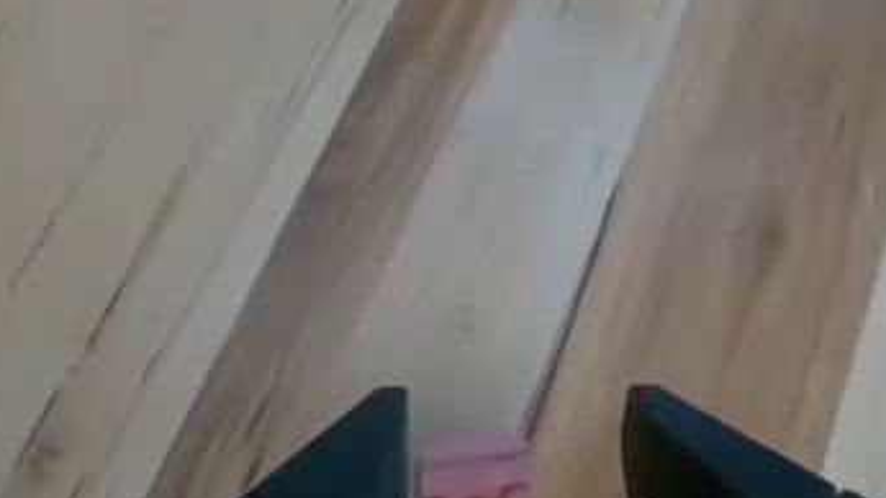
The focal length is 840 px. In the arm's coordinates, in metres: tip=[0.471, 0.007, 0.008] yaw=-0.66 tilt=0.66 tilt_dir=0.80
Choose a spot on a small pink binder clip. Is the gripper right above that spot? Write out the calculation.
Small pink binder clip: at (473, 476)
Where the gripper would land: (517, 432)
Offset right in the image ≈ -0.006 m
Offset up in the image ≈ -0.006 m
Image right, in the arm's axes = (cos(yaw), sin(yaw)) = (cos(-0.66), sin(-0.66)) = (0.790, -0.613)
Image up, in the arm's axes = (-sin(yaw), cos(yaw)) = (0.613, 0.790)
Move = offset right * image right + offset up * image up = -0.006 * (0.790, -0.613) + (-0.006) * (0.613, 0.790) = (-0.008, -0.001) m
Target = tip + move = (0.471, 0.007) + (-0.008, -0.001) = (0.463, 0.006) m
Distance to move = sqrt((-0.008)^2 + (-0.001)^2) = 0.008 m
Lined up (within 0.02 m)? 0.008 < 0.02, so yes
